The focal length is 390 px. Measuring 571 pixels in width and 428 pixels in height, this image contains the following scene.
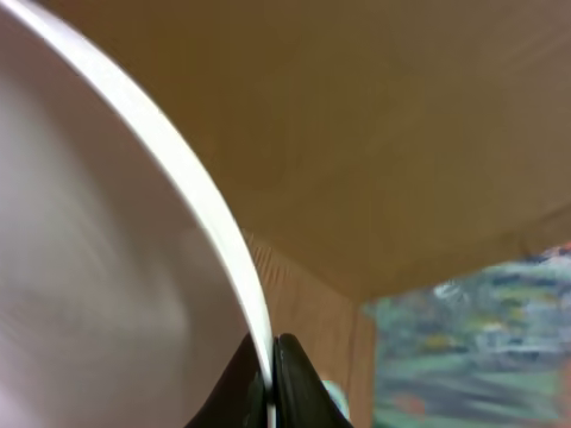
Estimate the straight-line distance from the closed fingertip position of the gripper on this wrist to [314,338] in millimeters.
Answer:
417

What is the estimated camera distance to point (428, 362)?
1.927ft

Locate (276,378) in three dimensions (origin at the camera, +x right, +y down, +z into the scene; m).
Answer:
(-0.002, 0.032, 0.075)

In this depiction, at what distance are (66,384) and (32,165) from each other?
8.0 cm

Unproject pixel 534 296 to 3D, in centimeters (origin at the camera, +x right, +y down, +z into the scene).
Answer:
(30.3, 10.1, 47.9)

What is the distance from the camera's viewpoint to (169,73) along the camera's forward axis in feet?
1.156

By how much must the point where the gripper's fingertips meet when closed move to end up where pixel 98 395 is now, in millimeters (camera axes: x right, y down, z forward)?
(-61, 28, 35)

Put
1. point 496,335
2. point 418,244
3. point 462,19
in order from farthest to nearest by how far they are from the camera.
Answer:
point 496,335, point 418,244, point 462,19

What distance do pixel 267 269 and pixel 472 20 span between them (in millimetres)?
329

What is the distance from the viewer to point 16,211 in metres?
0.107

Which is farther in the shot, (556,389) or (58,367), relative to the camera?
(556,389)

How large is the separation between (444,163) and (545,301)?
0.254 meters

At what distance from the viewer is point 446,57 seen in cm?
29.2

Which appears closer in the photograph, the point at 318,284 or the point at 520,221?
the point at 520,221

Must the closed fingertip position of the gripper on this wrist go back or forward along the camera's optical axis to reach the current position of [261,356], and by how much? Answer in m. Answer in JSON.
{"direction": "back", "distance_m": 0.020}

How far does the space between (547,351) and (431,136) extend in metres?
0.362

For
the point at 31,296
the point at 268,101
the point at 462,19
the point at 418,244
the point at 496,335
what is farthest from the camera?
the point at 496,335

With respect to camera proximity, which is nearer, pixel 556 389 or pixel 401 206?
pixel 401 206

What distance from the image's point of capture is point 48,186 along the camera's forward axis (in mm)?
100

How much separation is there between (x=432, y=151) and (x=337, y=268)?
211 millimetres

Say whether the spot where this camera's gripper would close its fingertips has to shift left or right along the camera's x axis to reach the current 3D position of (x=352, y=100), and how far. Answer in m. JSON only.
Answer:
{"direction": "right", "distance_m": 0.062}

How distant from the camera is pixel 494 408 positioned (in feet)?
1.932

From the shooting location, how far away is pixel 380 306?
1.824ft

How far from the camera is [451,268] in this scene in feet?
1.559

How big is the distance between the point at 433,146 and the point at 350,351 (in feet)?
1.003

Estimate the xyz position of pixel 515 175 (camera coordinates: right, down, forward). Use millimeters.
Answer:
(210, -35, 360)

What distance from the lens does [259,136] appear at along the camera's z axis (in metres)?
0.381
